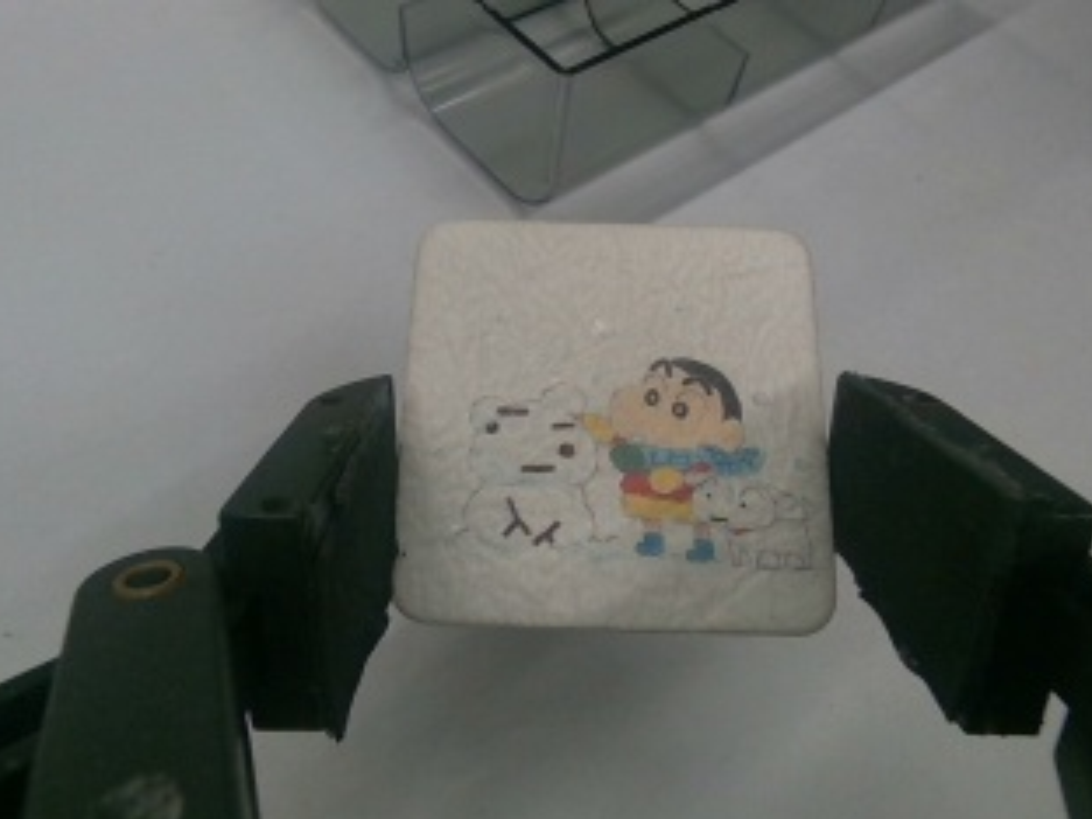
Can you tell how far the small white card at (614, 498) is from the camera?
Approx. 89 mm
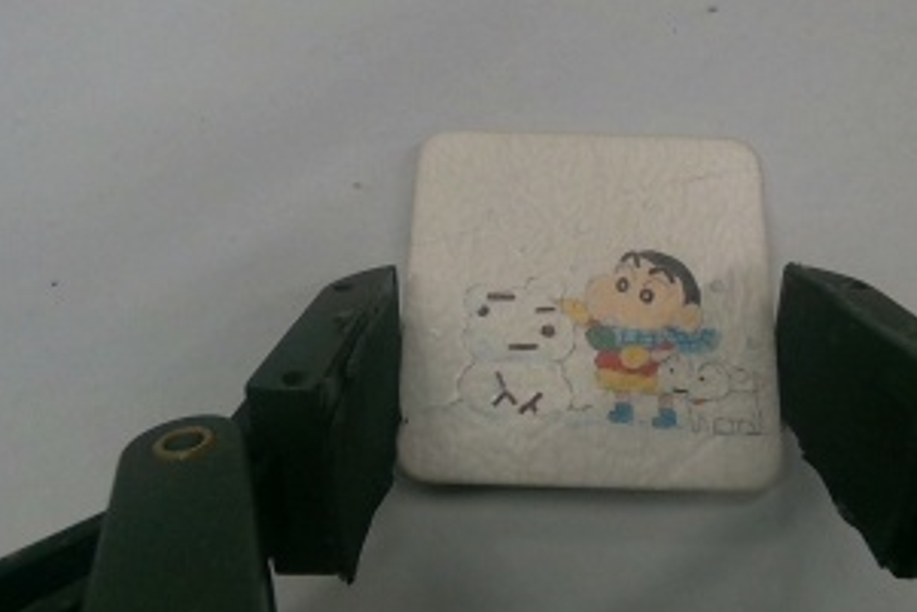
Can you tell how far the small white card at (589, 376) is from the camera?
Approx. 89 mm
